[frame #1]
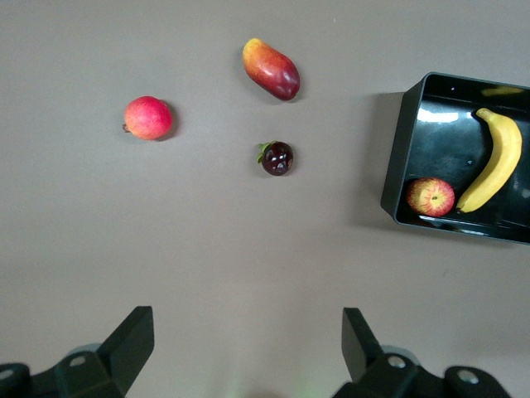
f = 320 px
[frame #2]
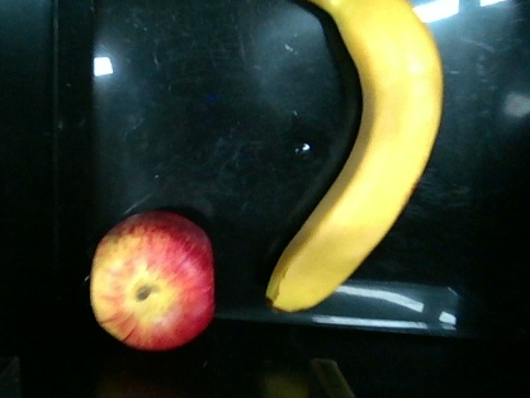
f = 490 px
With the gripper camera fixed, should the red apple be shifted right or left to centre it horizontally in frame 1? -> Left.
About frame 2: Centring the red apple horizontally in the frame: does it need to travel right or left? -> Right.
